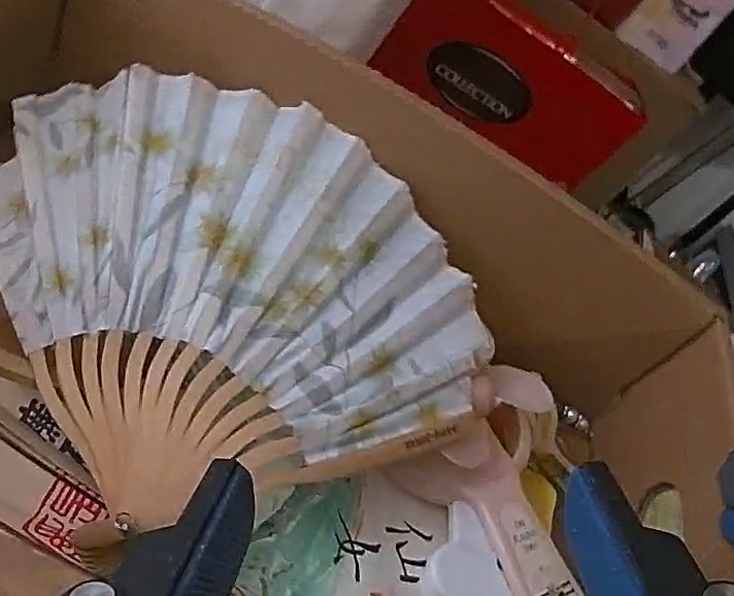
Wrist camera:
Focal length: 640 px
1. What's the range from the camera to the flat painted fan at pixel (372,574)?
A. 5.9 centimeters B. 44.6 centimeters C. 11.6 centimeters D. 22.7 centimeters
D
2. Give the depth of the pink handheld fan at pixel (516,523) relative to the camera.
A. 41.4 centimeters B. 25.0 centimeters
B
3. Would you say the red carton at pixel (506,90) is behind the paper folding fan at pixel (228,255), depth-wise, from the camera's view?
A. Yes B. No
A
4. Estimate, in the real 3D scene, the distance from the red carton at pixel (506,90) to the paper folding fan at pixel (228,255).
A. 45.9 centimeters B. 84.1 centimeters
A
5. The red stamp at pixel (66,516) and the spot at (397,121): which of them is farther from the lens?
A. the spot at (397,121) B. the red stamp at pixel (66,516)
A
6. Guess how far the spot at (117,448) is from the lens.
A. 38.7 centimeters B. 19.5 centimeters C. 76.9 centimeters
B
